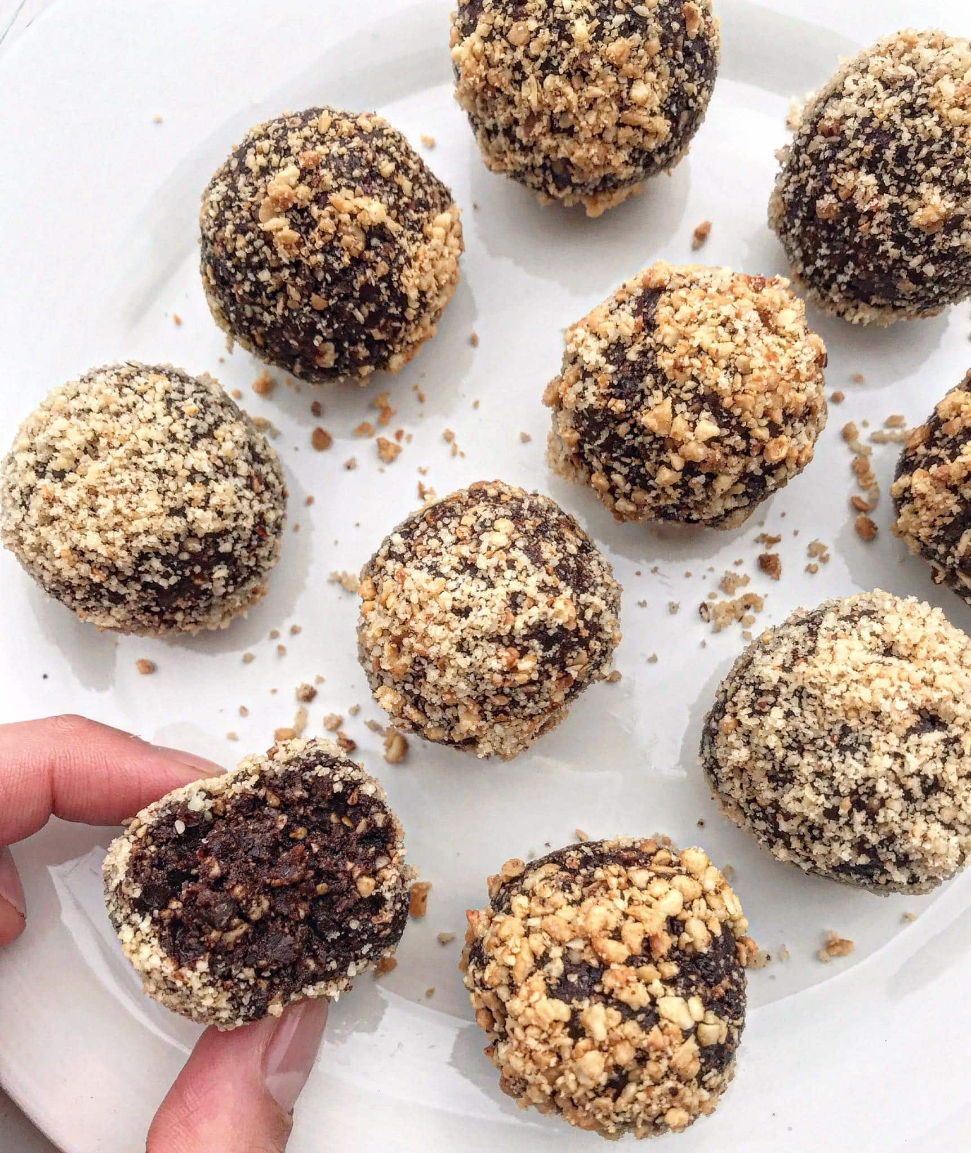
width across the round chocolate ball at column 613, row 985: 3.5 cm
